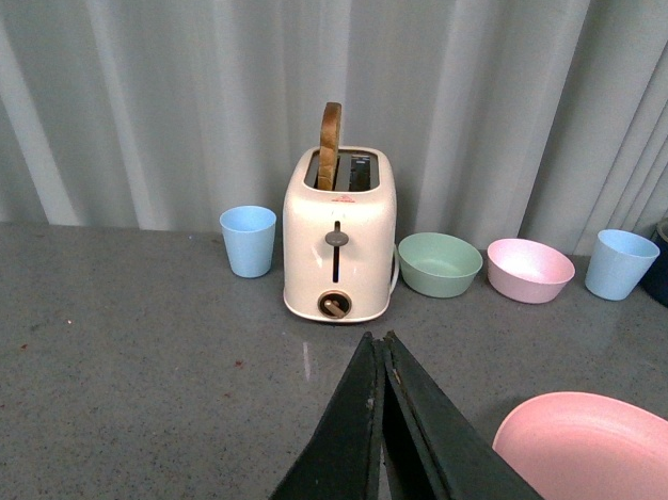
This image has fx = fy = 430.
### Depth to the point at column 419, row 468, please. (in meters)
Around 0.064 meters

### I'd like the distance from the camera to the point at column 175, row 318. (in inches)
Around 21.3 inches

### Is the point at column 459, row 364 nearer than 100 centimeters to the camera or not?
Yes

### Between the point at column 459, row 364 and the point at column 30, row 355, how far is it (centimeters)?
Around 48.8 centimeters

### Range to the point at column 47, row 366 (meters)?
Around 0.463 meters

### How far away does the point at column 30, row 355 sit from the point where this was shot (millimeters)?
Around 474 millimeters

